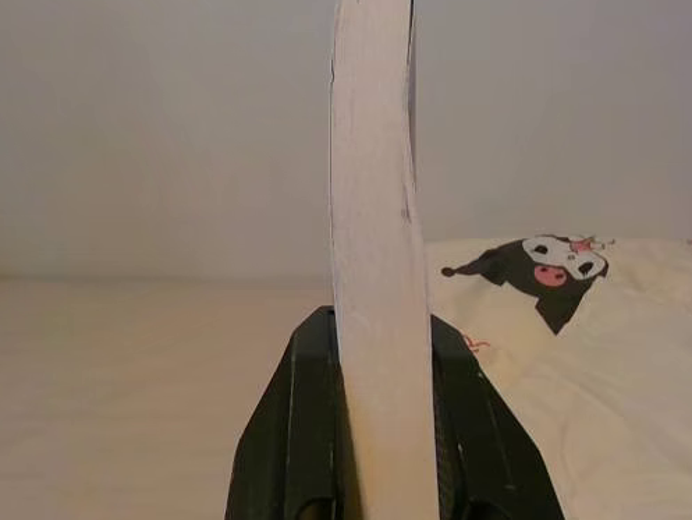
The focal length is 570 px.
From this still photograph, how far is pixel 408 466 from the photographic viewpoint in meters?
0.069

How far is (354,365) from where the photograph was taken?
0.242 feet

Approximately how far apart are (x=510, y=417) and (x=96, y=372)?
87.3 centimetres

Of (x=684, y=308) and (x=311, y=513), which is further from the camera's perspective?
(x=684, y=308)

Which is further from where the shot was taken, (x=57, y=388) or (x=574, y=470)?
(x=57, y=388)

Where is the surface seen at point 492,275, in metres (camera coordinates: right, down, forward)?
(0.188, 0.019, 0.740)

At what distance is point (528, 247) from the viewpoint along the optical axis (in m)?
0.763

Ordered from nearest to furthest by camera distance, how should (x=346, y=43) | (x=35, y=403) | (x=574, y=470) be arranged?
(x=346, y=43)
(x=574, y=470)
(x=35, y=403)

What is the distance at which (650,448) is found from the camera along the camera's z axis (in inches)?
19.15

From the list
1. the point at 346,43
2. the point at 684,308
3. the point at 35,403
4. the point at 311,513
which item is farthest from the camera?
the point at 35,403

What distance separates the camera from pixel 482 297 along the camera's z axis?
2.364ft

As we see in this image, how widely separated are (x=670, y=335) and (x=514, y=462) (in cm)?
58.3

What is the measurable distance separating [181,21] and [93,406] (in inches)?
22.68

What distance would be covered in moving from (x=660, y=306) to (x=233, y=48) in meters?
0.655

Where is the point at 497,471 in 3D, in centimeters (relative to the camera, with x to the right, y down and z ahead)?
(1.7, 2.4, 6.6)

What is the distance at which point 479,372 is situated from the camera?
79 mm

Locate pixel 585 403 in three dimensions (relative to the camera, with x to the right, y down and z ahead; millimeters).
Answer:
(222, 133, 538)

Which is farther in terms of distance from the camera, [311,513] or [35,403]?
[35,403]

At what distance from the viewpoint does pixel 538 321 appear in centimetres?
68.7

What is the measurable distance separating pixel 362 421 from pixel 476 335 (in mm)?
635

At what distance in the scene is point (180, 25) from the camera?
0.829 meters

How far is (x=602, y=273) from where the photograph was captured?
69.7cm

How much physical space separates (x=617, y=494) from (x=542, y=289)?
0.289m
